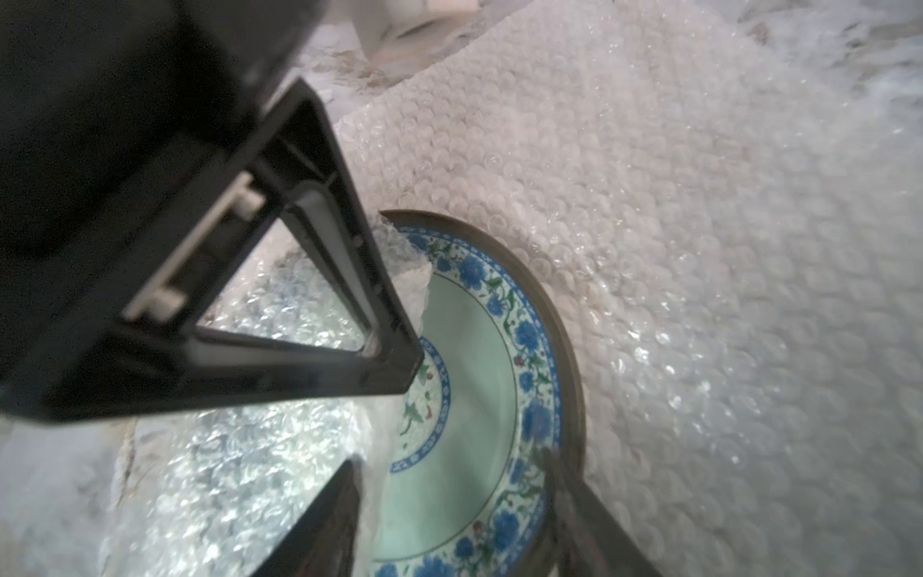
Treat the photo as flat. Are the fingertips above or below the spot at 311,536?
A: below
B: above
B
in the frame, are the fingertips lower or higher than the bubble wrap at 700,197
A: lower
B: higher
A
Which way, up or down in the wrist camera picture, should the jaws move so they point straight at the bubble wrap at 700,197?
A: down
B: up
B
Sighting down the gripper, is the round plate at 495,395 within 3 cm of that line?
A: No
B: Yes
B
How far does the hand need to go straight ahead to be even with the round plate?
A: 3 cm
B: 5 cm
A
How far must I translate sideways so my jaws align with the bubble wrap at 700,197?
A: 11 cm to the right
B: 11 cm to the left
A
